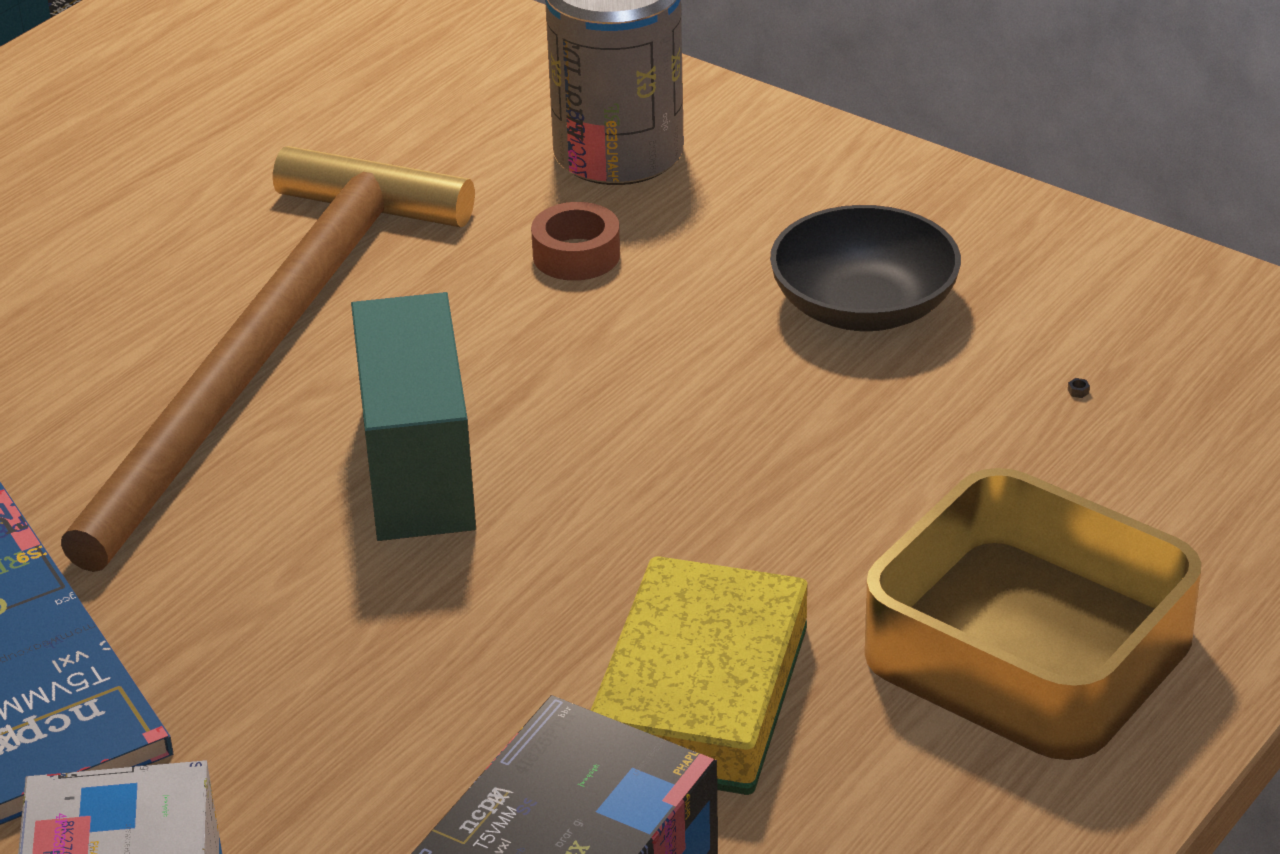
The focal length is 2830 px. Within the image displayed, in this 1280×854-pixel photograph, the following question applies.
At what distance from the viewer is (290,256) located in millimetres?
1488

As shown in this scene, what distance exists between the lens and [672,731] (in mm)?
1190

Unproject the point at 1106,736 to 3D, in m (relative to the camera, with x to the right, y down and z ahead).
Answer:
(0.200, 0.133, 1.215)

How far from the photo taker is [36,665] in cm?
125.9

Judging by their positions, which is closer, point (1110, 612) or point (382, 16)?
point (1110, 612)

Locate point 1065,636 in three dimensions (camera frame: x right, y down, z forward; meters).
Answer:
(0.191, 0.094, 1.270)

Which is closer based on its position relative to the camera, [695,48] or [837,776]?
[837,776]

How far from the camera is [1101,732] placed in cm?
121.0

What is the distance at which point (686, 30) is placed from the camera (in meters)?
2.047

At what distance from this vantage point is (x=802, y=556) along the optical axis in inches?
52.08

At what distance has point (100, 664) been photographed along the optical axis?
1258 mm

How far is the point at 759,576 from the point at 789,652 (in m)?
0.043

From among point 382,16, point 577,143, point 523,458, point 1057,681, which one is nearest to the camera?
point 1057,681

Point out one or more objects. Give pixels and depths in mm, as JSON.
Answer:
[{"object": "tray", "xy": [1033, 607], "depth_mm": 1286}, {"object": "block", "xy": [414, 416], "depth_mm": 1304}]

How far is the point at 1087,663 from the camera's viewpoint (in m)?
1.255

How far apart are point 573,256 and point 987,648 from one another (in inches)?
15.37

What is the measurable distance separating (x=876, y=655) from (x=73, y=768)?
1.155 feet

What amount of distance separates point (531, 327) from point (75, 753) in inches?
14.65
